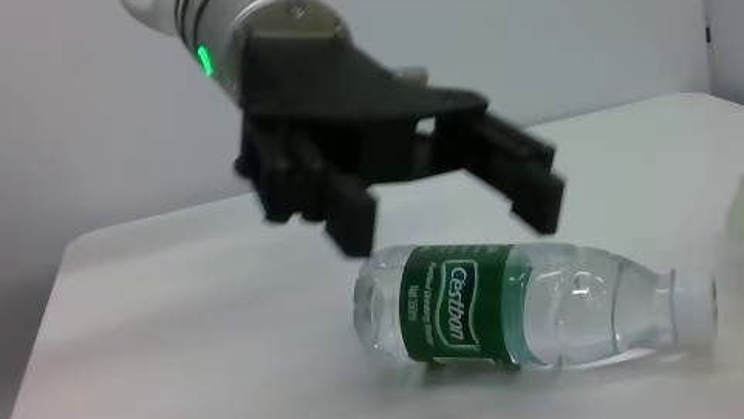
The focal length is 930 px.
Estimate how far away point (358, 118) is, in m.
0.321
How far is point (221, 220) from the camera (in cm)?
78.6
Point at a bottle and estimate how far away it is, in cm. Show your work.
Location: (525, 303)
Edge pixels: (354, 304), (715, 304)
Size in pixels = 715 - 354 = 361 px
Actual size: about 17.8 cm
Distance from the camera = focal length * actual size / size in pixels = 930 * 17.8 / 361 = 45.9 cm
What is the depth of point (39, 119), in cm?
80.7
